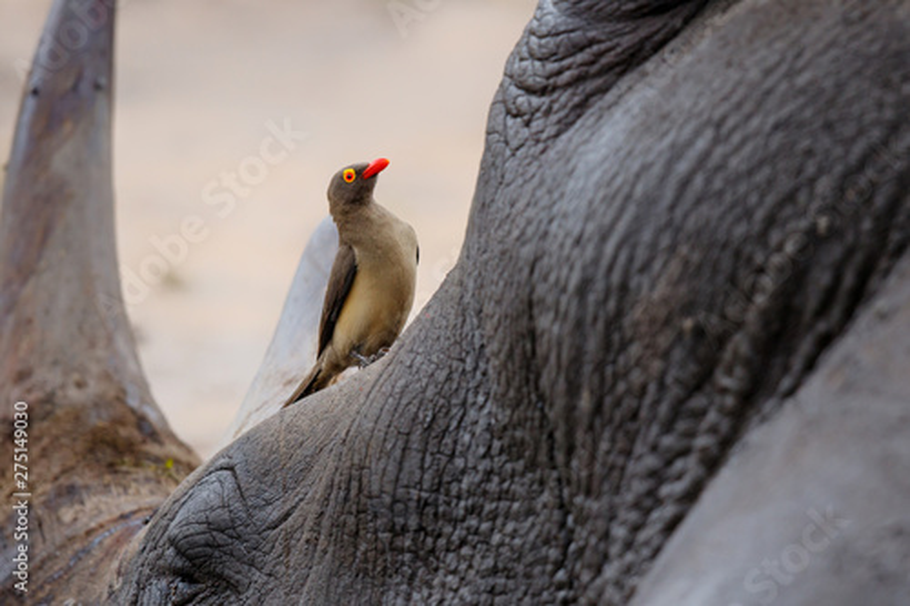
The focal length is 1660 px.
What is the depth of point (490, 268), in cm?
75.2
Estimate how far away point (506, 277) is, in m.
0.740
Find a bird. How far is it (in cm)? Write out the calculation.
Location: (363, 279)
Endpoints: (330, 384), (381, 159)
Apparent size = √((381 - 330)² + (384 - 159)²) = 231 px
Actual size ≈ 15.5 cm
Distance = focal length · actual size / apparent size = 1660 · 15.5 / 231 = 111.4 cm
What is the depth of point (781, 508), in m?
0.635
